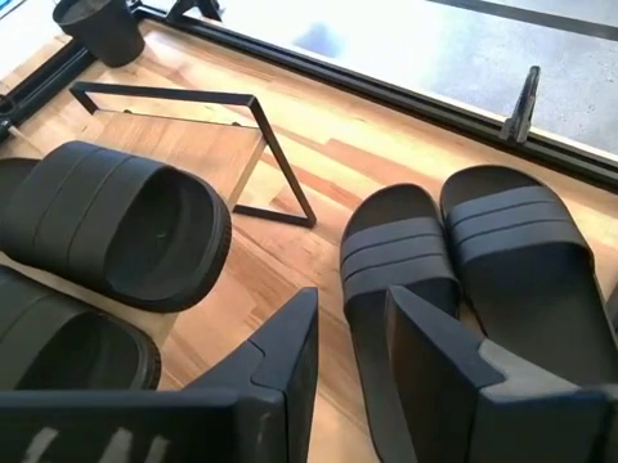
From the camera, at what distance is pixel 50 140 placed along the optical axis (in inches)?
26.41

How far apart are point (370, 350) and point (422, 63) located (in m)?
1.663

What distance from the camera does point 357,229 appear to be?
38.6cm

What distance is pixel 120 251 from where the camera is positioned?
254mm

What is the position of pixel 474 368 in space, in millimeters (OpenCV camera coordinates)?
(25, 21, 63)

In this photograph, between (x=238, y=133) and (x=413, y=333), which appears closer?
(x=413, y=333)

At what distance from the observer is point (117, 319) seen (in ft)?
0.850

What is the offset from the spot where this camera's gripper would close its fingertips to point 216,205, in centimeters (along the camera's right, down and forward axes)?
(-7.2, -3.6, 16.3)

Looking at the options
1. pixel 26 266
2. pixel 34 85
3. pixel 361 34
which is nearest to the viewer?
pixel 26 266

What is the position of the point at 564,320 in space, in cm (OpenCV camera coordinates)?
(18.8, 6.6, 30.0)

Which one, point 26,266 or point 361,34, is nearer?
point 26,266

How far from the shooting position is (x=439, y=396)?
2.79 inches

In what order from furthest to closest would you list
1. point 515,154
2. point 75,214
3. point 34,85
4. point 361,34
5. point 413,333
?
point 361,34
point 34,85
point 515,154
point 75,214
point 413,333

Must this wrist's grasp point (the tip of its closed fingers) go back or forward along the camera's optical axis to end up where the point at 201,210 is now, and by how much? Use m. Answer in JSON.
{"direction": "forward", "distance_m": 0.164}

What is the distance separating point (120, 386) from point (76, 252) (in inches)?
3.17

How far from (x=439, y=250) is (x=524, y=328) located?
3.35 inches

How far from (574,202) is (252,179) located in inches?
13.49

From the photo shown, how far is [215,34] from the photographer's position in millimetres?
660

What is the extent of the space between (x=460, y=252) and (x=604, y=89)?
1517 millimetres

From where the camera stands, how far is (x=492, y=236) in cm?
31.9

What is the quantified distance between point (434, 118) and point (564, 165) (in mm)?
142

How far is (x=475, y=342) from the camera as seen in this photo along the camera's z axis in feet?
0.238

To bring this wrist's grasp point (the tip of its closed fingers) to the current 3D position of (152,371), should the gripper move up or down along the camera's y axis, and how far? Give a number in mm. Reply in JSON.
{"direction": "down", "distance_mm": 61}

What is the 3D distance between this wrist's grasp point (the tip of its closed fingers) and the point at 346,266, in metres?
0.252

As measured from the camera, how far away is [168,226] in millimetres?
272

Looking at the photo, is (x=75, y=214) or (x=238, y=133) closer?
(x=75, y=214)

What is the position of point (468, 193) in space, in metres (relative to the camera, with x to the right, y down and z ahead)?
(0.146, -0.035, 0.378)
